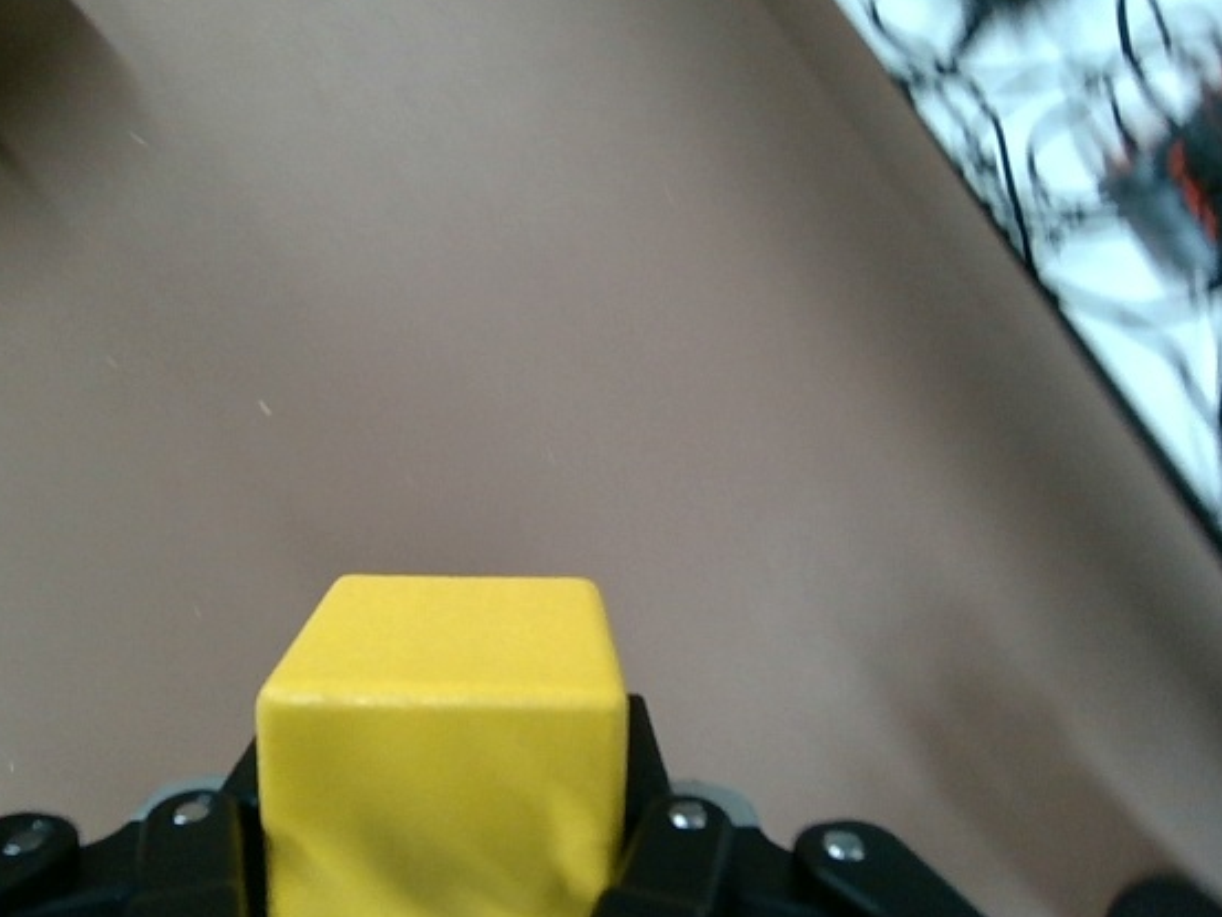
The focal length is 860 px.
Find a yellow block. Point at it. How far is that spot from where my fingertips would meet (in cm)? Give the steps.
Where the fingertips would meet: at (468, 741), depth: about 16.4 cm
Yellow block: at (443, 714), depth: about 11.8 cm
Ahead = object depth - fingertip depth = 11.8 - 16.4 = -4.6 cm
Right of the fingertips: about 0.0 cm
Down from the fingertips: about -2.0 cm
Straight-line distance = sqrt(ahead^2 + right^2 + down^2) = sqrt((-4.6)^2 + 0.0^2 + (-2.0)^2) = 5.0 cm
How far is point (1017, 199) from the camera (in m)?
0.500
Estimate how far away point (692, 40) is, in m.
0.557
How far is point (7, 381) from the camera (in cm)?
56.0
